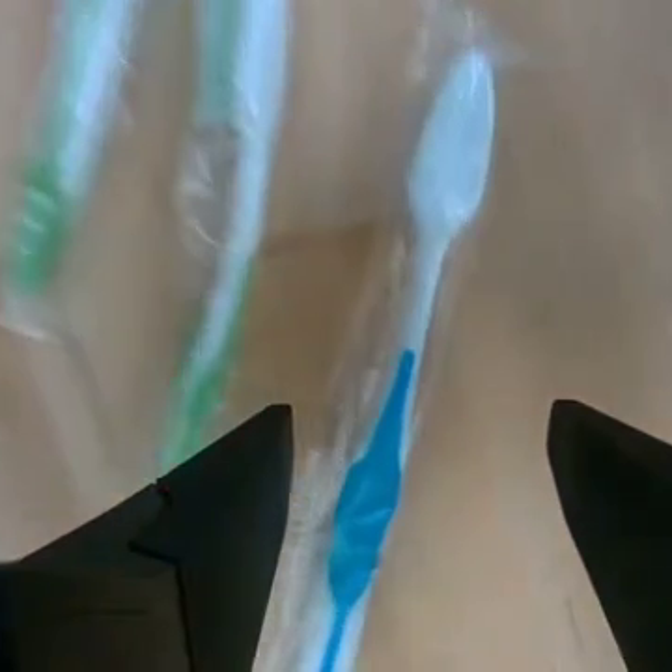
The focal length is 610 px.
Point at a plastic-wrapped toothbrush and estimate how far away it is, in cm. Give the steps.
Position in the image: (83, 105)
Edges: (33, 139), (101, 154)
Size in pixels = sqrt((101 - 33)^2 + (154 - 139)^2) = 70 px
Real size ≈ 1.5 cm
Depth = focal length * real size / size in pixels = 610 * 1.5 / 70 = 13.1 cm
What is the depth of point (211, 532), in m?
0.07
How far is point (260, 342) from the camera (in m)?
0.13
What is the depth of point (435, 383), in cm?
13.1
